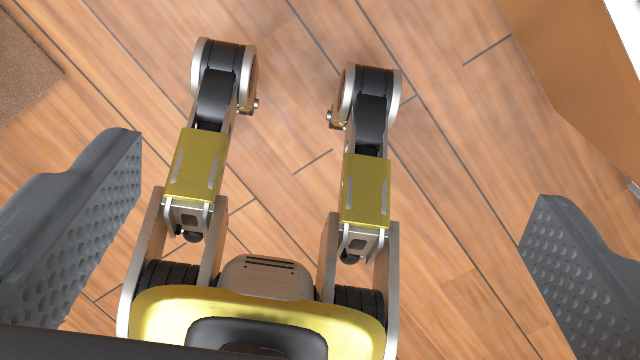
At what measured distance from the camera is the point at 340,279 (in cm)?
162.4

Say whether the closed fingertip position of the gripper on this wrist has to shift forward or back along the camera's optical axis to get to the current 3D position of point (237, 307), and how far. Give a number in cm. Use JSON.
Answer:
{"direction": "forward", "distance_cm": 42.6}

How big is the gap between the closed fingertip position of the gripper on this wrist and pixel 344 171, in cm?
61.4

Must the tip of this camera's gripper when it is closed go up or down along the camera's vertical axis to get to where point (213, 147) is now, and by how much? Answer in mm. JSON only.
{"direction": "up", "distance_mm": 49}

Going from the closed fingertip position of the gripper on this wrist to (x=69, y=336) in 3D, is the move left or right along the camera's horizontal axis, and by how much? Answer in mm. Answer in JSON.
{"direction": "left", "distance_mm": 35}

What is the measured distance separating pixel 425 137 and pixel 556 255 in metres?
1.293

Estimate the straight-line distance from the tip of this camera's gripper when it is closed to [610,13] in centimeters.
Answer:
42.0

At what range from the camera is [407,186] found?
1.474 meters

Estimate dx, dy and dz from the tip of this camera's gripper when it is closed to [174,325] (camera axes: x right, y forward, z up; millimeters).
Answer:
(-165, 433, -155)

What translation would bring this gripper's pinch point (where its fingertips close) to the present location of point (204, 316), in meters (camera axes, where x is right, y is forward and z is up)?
(-0.131, 0.428, -0.144)

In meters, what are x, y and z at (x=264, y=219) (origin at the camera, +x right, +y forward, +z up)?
(-0.158, 1.527, -0.113)

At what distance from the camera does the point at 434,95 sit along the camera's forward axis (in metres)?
1.352

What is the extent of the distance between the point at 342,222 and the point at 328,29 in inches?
27.31

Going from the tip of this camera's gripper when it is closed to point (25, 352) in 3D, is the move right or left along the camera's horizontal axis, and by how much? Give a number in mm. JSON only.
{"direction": "left", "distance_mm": 38}

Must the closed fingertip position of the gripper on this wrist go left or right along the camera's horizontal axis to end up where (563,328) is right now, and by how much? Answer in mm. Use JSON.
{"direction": "right", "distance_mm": 53}

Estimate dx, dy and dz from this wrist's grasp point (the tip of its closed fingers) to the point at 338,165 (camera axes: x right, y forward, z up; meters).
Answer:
(0.044, 1.293, 0.043)

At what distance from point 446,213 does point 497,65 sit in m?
0.432

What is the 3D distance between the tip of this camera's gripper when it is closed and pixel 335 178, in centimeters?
131.2

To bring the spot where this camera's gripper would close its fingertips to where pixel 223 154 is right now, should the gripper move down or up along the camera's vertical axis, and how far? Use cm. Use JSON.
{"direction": "up", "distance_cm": 4.0}

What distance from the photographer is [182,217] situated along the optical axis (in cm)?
73.5
